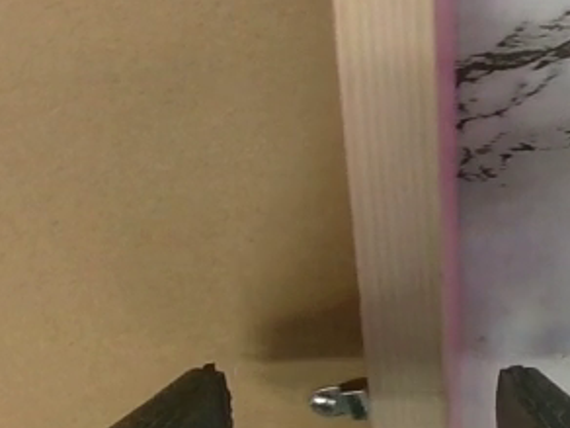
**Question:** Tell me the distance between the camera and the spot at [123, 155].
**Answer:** about 0.16m

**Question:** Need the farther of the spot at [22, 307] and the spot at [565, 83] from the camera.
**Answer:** the spot at [22, 307]

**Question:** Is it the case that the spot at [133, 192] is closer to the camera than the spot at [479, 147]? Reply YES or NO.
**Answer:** NO

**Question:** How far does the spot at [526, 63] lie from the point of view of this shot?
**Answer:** about 0.13m

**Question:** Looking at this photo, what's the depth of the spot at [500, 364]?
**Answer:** about 0.16m

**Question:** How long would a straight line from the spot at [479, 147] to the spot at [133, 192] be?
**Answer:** about 0.07m

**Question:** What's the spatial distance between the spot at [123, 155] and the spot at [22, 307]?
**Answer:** about 0.05m

